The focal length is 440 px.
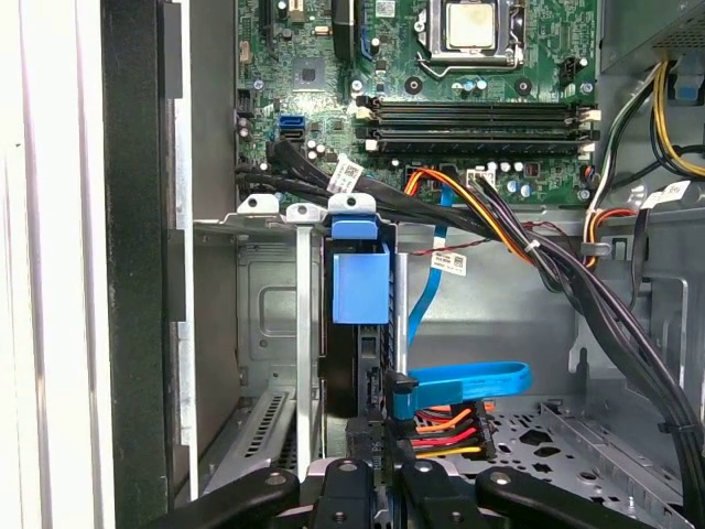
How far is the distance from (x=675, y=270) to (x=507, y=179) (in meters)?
0.114

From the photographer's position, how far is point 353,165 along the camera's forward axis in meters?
0.225

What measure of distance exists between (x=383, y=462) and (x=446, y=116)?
232 millimetres

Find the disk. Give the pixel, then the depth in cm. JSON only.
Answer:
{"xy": [360, 289], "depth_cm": 16.3}

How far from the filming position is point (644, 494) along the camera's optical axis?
201mm

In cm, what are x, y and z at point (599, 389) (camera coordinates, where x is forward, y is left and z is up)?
(29.7, -17.1, -8.2)

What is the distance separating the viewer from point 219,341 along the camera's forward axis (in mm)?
260

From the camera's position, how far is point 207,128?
0.233 m

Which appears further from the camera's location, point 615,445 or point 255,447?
point 615,445

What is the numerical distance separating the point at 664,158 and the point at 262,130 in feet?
0.856

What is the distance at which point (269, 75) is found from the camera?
296mm

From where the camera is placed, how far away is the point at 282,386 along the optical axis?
316 millimetres

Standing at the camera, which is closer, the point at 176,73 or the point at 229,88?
the point at 176,73

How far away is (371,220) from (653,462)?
0.724 feet

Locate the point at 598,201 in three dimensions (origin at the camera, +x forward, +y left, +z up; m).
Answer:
(0.291, -0.167, 0.047)

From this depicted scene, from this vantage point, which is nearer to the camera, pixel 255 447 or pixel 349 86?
pixel 255 447

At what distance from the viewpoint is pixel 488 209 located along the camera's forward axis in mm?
248

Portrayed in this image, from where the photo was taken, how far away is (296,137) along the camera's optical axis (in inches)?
11.63
